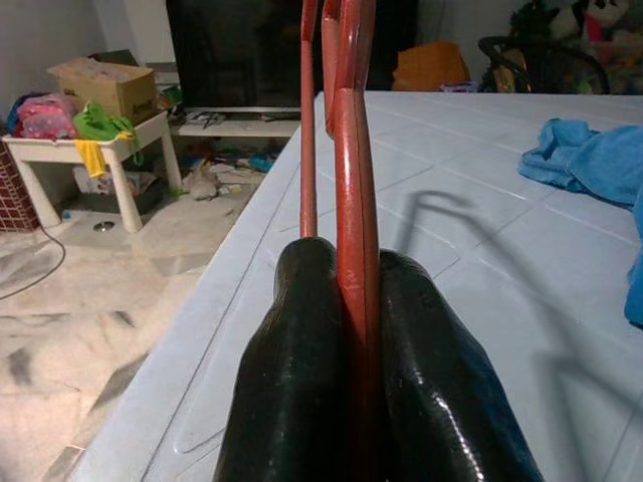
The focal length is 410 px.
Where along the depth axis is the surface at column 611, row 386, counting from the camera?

Somewhere near 17.9 centimeters.

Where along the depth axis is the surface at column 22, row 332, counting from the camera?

Somewhere near 122.8 centimeters.

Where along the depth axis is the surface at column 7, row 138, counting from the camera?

Somewhere near 157.4 centimeters.

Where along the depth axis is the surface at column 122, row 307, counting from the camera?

Somewhere near 131.9 centimeters.

